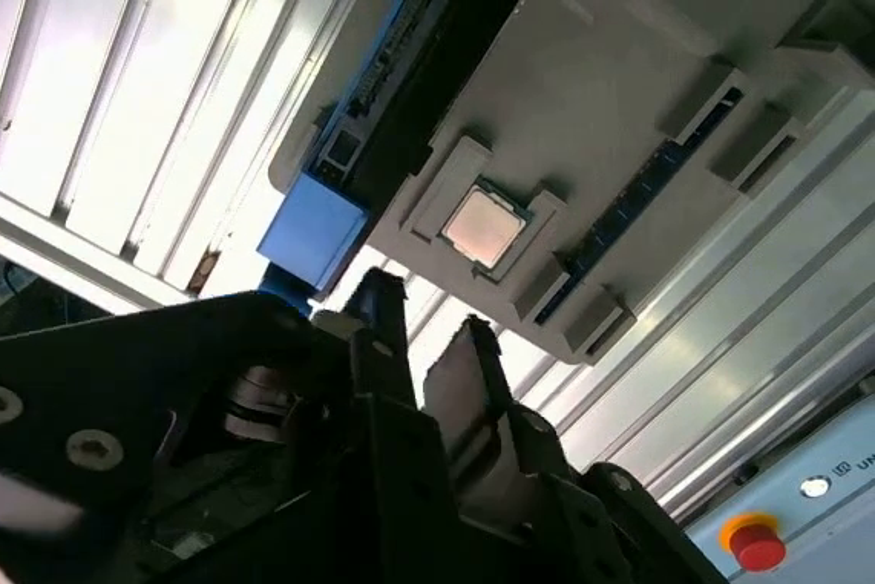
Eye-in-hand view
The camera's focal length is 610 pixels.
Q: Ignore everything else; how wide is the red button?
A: About 2.7 cm across.
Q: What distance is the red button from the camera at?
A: About 37.2 cm.
